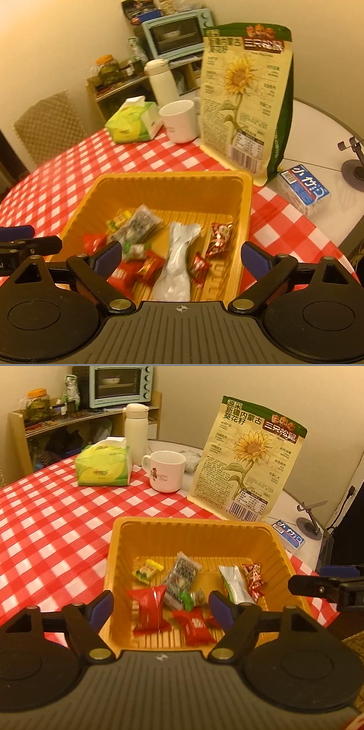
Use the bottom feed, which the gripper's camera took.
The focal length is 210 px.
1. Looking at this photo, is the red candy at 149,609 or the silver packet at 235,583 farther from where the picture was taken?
silver packet
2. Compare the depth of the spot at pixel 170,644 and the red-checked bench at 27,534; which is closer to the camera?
spot at pixel 170,644
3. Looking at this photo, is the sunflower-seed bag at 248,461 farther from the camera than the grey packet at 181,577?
yes
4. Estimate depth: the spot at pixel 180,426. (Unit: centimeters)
119.9
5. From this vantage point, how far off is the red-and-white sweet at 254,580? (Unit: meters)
0.339
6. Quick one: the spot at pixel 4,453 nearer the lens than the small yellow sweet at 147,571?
no
